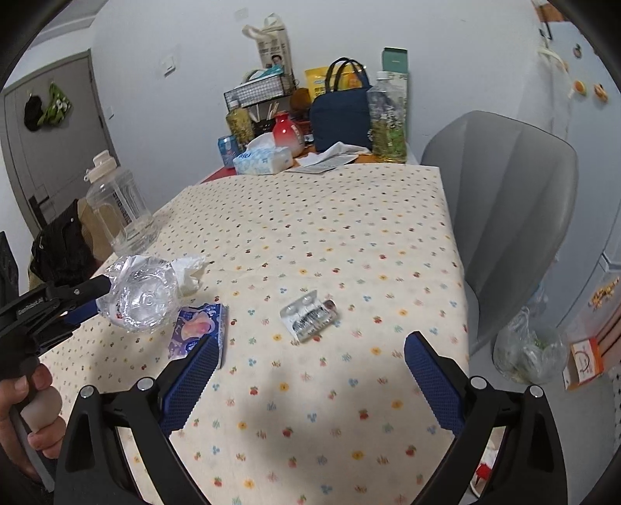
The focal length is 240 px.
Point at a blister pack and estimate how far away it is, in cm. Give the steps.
Pixel: (310, 315)
Edge pixels: (287, 329), (331, 300)
Apparent size = sqrt((331 - 287)**2 + (329 - 300)**2) = 53 px
True size ~ 4.7 cm
Distance = focal length * true size / apparent size = 240 * 4.7 / 53 = 21.3 cm
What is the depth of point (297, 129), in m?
0.619
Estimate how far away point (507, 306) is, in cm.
36.4
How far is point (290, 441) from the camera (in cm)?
14.0
